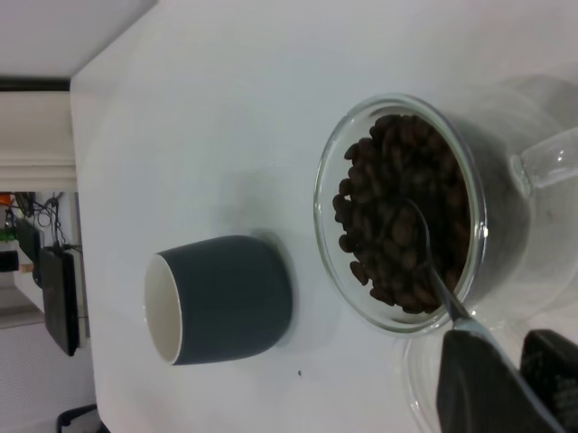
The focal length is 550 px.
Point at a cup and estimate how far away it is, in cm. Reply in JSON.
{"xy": [219, 302], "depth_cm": 36.9}
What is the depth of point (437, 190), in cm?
19.1
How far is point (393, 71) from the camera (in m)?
0.30
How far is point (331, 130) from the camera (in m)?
0.35
